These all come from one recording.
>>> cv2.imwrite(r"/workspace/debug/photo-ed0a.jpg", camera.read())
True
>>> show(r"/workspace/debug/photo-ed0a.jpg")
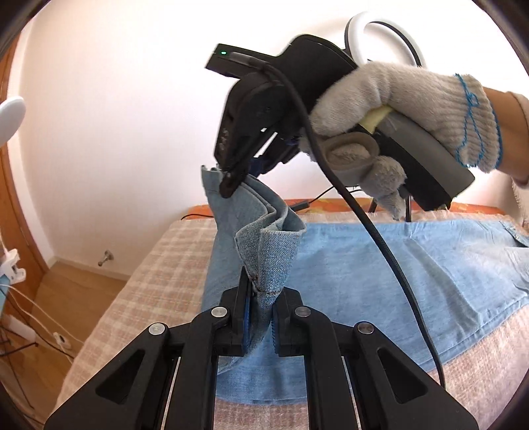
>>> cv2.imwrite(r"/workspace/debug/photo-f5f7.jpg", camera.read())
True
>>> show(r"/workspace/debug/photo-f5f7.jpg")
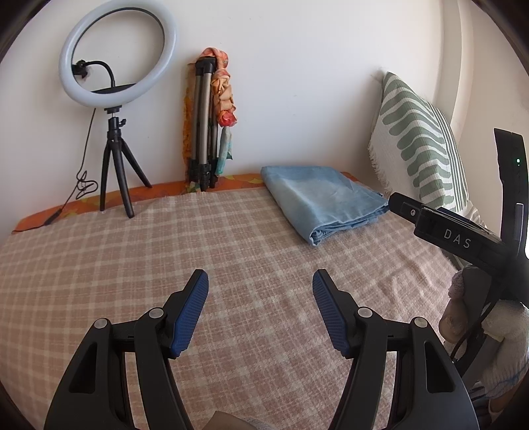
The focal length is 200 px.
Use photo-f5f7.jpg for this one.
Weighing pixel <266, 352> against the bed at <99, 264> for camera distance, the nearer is pixel <266, 352>.
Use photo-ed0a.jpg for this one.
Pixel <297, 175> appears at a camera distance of 42 centimeters.
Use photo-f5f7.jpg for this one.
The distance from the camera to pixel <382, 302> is 25 centimeters.
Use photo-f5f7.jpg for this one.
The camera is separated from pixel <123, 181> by 30 centimeters.
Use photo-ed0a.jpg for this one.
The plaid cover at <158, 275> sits 27 centimeters from the camera.
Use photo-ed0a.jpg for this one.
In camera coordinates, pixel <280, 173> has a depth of 43 centimeters.
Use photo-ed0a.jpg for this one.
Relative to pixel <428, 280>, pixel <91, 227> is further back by 38 centimeters.
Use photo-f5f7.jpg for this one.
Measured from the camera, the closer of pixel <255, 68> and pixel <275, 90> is pixel <255, 68>.
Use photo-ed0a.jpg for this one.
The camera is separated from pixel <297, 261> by 26 centimeters.
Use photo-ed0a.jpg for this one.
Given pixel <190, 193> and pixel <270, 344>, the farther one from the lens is pixel <190, 193>.
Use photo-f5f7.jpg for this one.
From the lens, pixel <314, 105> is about 45 centimeters away.
